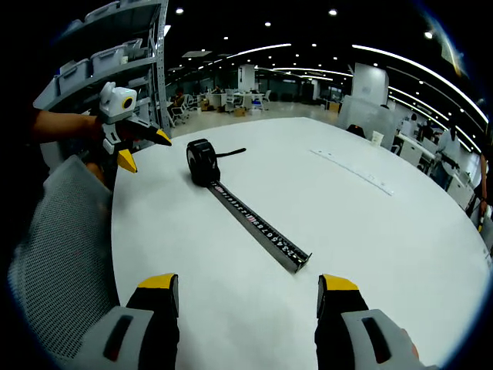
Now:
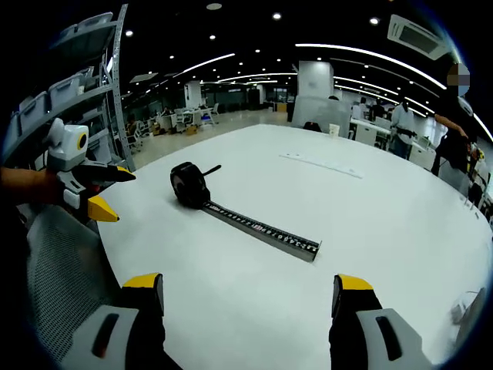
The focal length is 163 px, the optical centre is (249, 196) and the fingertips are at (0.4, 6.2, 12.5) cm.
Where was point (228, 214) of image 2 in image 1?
[229, 198]
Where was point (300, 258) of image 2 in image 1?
[283, 266]
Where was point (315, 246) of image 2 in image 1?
[303, 257]
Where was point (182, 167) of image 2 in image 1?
[196, 143]
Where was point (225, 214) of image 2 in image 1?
[226, 197]
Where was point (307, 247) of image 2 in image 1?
[294, 255]
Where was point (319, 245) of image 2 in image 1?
[308, 257]
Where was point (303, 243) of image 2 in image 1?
[290, 250]
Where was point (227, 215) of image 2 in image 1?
[228, 198]
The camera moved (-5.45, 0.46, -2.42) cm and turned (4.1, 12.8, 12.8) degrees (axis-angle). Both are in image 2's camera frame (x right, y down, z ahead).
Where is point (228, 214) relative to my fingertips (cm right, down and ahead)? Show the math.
Match in image 1: (229, 198)
Lens distortion: small
Without the rotation = (229, 198) rotated by (-4.1, -12.8, -12.8) degrees = (193, 219)
Shift in x = 193 - 228 = -35 px
Pixels from centre = 193 - 249 = -56 px
Depth = (focal length * move right - pixels from centre * move ahead) / shift = (163 * (-5.45) - (-56) * (-2.42)) / (-35) = (-888.35 - 135.52) / (-35) = -1023.87 / (-35) = 29.3 cm
Right of the camera = (x - centre x) * depth / focal length = (228 - 249) * 29.3 / 163 = -3.8 cm
Down from the camera = (y - centre y) * depth / focal length = (214 - 196) * 29.3 / 163 = 3.2 cm
Offset = (right, down, depth) - fingertips = (-3.8, 3.2, 29.3) - (0.4, 6.2, 12.5) = (-4.2, -3.0, 16.8) cm
If I closed now, would that point be between the fingertips? no
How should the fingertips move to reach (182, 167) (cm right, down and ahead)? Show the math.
Match in image 1: (196, 143)
Lens distortion: small
Without the rotation = (196, 143) rotated by (-4.1, -12.8, -12.8) degrees = (143, 169)
Shift in x = 143 - 182 = -39 px
Pixels from centre = 143 - 249 = -106 px
Depth = (focal length * move right - pixels from centre * move ahead) / shift = (163 * (-5.45) - (-106) * (-2.42)) / (-39) = (-888.35 - 256.52) / (-39) = -1144.87 / (-39) = 29.4 cm
Right of the camera: about -12.8 cm
Down from the camera: about -5.5 cm
Offset = (right, down, depth) - fingertips = (-12.8, -5.5, 29.4) - (0.4, 6.2, 12.5) = (-13.2, -11.7, 16.9) cm
If I closed now, would that point be between the fingertips? no
